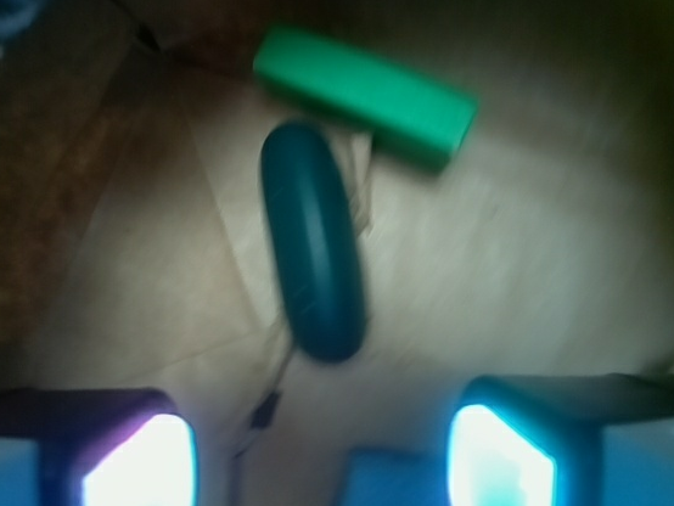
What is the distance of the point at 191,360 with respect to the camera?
128mm

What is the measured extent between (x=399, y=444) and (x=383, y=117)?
0.096 m

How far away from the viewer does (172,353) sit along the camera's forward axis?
0.129m

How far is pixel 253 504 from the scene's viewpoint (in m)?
0.123

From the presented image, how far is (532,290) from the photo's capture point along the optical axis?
124 millimetres

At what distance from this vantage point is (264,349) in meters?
0.127

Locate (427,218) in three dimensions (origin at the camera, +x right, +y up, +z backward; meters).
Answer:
(0.028, 0.011, -0.129)

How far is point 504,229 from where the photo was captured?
12.7 centimetres

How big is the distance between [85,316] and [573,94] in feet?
0.576

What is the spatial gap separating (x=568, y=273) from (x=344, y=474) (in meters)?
0.092

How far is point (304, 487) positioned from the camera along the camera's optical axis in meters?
0.122

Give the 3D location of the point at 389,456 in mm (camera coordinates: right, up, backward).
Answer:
(17, -63, -121)

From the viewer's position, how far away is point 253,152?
0.435 ft

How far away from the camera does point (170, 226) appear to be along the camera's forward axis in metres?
0.132

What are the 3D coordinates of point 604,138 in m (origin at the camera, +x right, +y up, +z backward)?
(0.083, 0.036, -0.126)

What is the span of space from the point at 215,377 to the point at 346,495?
5.6 centimetres

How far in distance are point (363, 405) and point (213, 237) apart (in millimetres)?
73

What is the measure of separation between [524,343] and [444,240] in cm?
3.9
